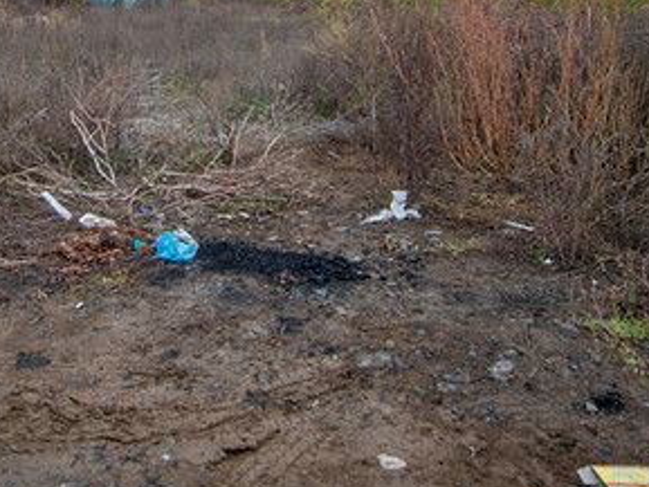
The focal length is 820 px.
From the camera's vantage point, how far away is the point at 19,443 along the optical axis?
2176mm

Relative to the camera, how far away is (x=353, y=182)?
5.13 meters

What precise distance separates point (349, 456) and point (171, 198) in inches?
101

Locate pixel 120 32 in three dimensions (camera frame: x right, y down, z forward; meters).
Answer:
(-2.70, -2.82, 10.63)

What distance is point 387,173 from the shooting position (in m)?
5.09

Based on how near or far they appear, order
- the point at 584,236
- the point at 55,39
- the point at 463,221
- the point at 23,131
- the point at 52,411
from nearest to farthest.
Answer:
the point at 52,411
the point at 584,236
the point at 463,221
the point at 23,131
the point at 55,39

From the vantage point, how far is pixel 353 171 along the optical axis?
17.6ft

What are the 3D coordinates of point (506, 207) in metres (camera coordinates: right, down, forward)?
(0.88, -0.18, 4.42)

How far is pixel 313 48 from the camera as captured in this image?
7.71m

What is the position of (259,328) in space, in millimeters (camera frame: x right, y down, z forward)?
(-240, 308, 2981)

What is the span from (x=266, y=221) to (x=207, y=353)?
65.1 inches

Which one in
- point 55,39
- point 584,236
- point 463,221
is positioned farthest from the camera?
point 55,39

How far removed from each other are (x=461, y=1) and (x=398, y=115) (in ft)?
2.35

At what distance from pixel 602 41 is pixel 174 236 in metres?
2.46

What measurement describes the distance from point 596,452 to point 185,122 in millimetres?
4260

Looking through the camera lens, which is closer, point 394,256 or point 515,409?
point 515,409

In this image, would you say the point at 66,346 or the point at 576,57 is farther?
the point at 576,57

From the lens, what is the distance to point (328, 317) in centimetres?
313

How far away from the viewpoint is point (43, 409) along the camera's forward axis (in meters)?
2.35

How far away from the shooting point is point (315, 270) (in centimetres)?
360

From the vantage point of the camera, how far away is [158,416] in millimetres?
2374

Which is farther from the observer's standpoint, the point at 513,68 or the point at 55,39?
the point at 55,39

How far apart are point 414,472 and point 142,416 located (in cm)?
77
